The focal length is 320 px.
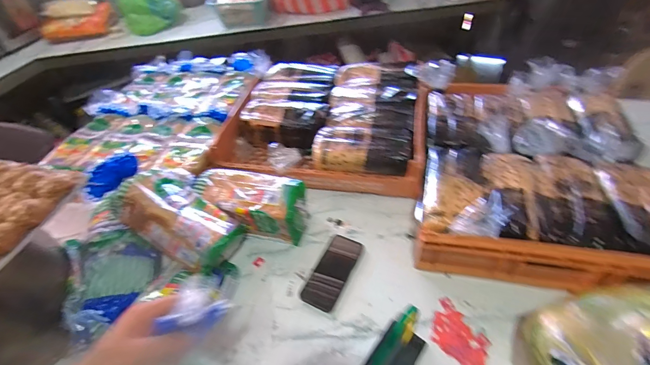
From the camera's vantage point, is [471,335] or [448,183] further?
[448,183]

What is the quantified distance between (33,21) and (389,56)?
2245 millimetres

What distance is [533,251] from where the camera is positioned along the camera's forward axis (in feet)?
1.87

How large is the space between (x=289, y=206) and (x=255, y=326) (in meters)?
0.25

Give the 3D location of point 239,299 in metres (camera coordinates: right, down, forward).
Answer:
(-0.179, 0.243, 0.667)

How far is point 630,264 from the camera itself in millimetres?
526

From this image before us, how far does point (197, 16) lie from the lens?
6.148 ft

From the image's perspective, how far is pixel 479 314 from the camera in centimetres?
59.7

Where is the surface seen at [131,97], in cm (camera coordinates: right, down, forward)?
(-65.0, -28.5, 107.4)

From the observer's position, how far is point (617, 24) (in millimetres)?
1484

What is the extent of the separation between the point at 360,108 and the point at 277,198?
1.233 feet

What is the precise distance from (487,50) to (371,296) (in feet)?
7.70

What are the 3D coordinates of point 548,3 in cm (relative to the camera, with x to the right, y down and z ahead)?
(108.3, -86.7, 155.2)

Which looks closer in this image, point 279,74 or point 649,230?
point 649,230

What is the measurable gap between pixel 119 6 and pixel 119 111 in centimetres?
161.4

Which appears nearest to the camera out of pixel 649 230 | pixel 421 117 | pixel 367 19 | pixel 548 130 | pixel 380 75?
pixel 649 230

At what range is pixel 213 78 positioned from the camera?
44.28 inches

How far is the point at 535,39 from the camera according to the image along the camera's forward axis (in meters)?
1.65

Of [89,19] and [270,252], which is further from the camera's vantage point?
[89,19]

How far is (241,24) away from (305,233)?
1.56 metres

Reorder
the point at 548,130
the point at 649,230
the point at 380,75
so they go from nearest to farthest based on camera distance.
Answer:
the point at 649,230
the point at 548,130
the point at 380,75

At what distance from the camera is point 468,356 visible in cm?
55.6

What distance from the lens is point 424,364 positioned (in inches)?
21.89
